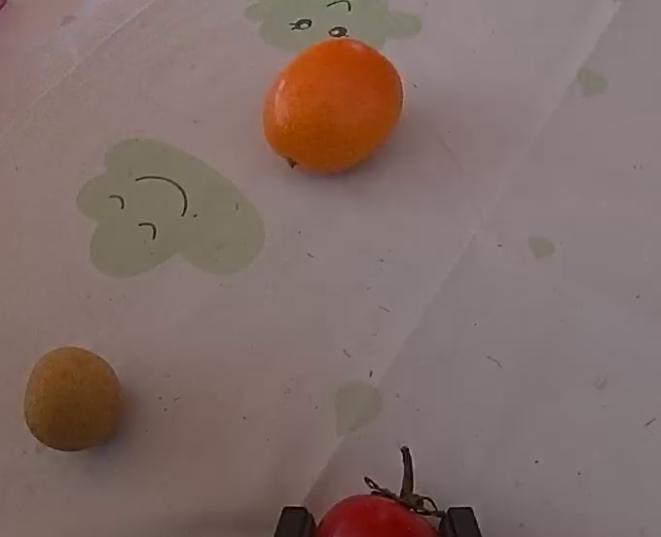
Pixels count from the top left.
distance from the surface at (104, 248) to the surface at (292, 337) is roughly 6 cm
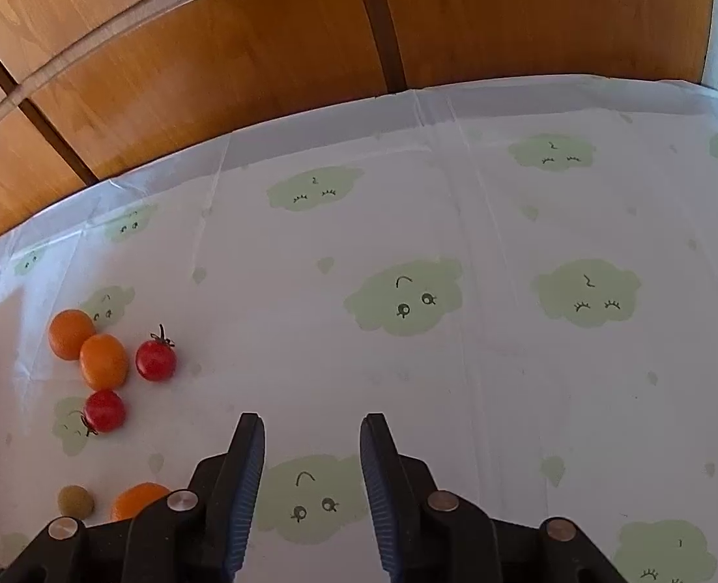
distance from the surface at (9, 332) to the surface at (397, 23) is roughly 48 cm
